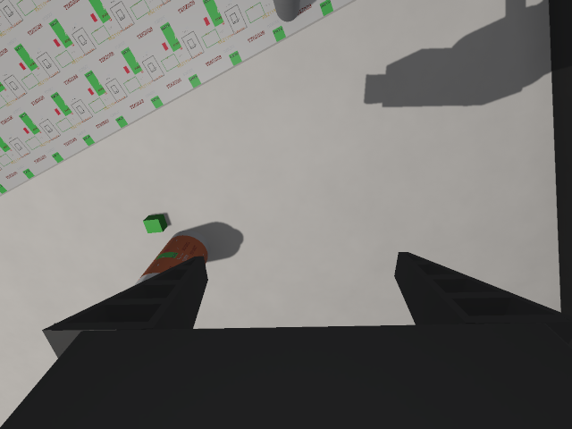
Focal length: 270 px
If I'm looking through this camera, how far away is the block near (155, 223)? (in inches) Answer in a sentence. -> The camera sees the block near (155, 223) at a depth of 15.2 inches.
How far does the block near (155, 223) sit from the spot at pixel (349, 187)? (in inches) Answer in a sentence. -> The segment joining the spot at pixel (349, 187) and the block near (155, 223) has a length of 10.9 inches.
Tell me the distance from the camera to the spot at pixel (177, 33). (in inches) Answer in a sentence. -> From the lens, the spot at pixel (177, 33) is about 41.6 inches away.
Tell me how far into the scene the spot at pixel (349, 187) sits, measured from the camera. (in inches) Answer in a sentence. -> From the lens, the spot at pixel (349, 187) is about 14.6 inches away.
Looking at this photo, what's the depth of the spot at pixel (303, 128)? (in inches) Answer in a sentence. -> Seen from the camera, the spot at pixel (303, 128) lies at a depth of 13.4 inches.
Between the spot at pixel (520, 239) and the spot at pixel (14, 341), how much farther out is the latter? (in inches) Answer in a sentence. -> From the camera, the spot at pixel (14, 341) is more distant than the spot at pixel (520, 239) by 5.3 inches.
